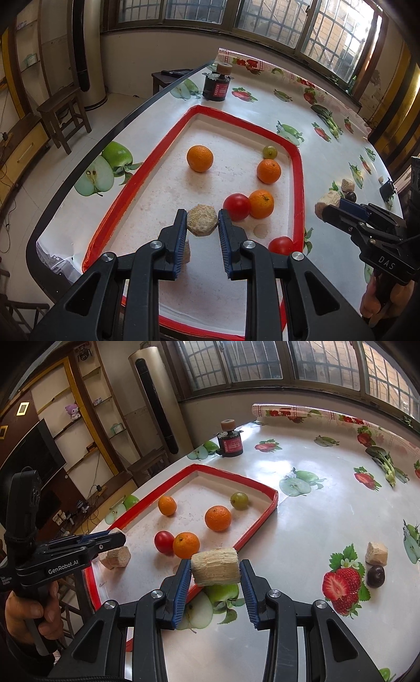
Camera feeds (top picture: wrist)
camera depth of the crumbly-looking chunk at (x=202, y=220) (centimeters) = 11
estimated depth of pixel (x=137, y=53) (centimeters) = 123
pixel (x=137, y=53) to the crumbly-looking chunk at (x=202, y=220) dist (centimeters) = 181
pixel (x=172, y=40) distance to camera (centimeters) = 108
pixel (x=186, y=304) z distance from camera (centimeters) = 12
